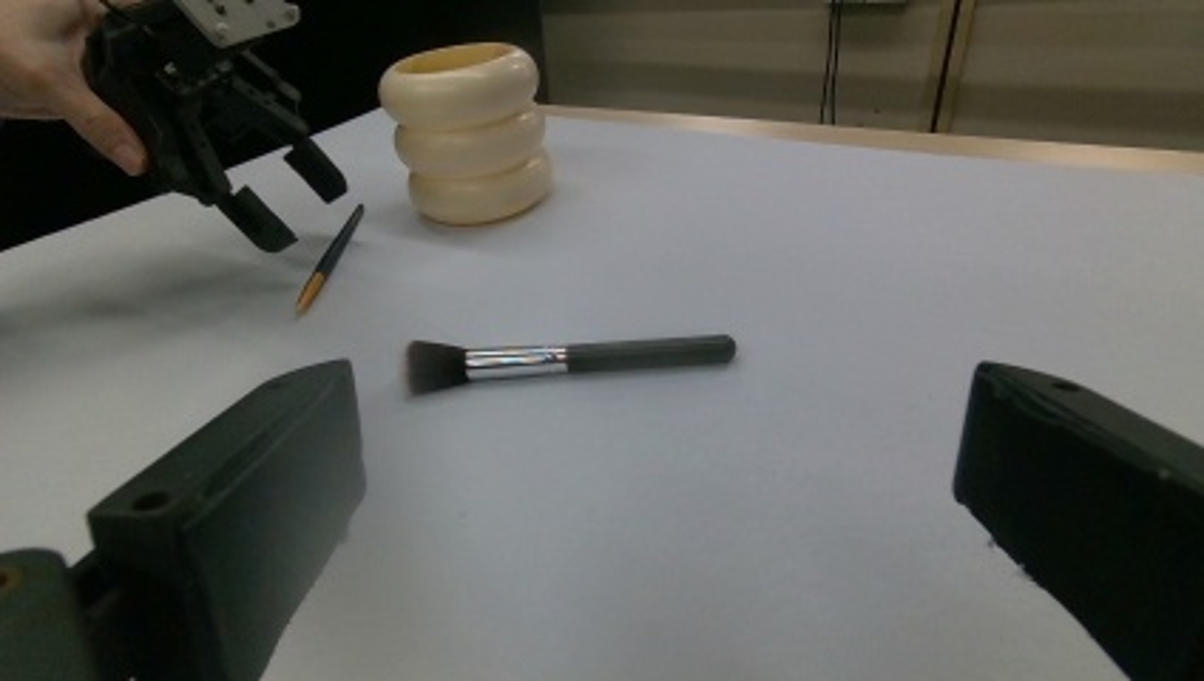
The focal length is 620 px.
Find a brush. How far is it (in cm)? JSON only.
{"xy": [569, 353], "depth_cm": 27.3}
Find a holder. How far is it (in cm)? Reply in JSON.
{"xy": [469, 134], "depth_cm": 37.9}
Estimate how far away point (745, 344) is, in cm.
27.8
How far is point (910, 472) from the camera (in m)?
0.210
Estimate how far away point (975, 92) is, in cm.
132.5
